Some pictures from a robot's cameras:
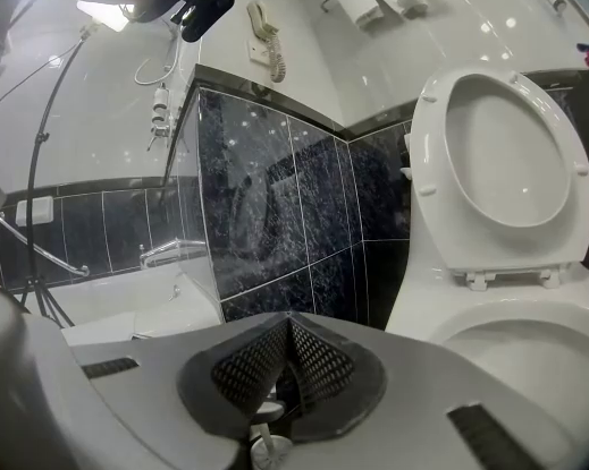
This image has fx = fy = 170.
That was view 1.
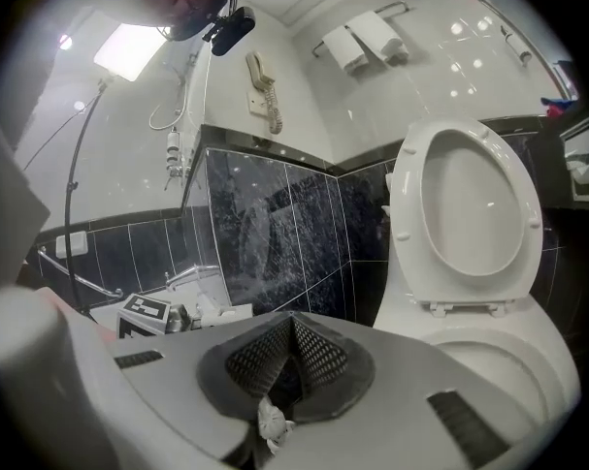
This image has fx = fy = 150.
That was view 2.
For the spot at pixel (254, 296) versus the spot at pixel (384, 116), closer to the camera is the spot at pixel (254, 296).
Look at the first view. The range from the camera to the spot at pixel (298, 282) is 40.4 centimeters.
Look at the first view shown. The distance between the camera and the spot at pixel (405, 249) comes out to 55.4 centimeters.
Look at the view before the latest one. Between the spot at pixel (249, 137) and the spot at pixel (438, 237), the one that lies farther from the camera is the spot at pixel (249, 137).
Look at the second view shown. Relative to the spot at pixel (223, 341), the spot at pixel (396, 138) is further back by 38.9 centimeters.
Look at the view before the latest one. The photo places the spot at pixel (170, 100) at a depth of 52.4 centimeters.
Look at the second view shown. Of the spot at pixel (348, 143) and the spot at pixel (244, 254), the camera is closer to the spot at pixel (244, 254).
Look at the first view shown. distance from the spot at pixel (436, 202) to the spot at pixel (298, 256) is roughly 30.6 centimeters
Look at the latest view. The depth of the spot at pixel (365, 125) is 51.5 centimeters.
